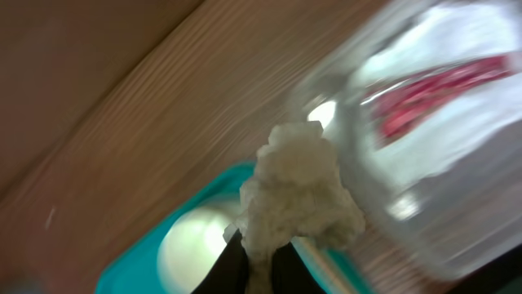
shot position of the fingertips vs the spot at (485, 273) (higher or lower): higher
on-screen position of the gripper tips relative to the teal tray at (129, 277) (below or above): above
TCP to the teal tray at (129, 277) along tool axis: 0.176 meters
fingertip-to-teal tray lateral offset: left 0.176 meters
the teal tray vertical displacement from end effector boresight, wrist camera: down 0.238 meters
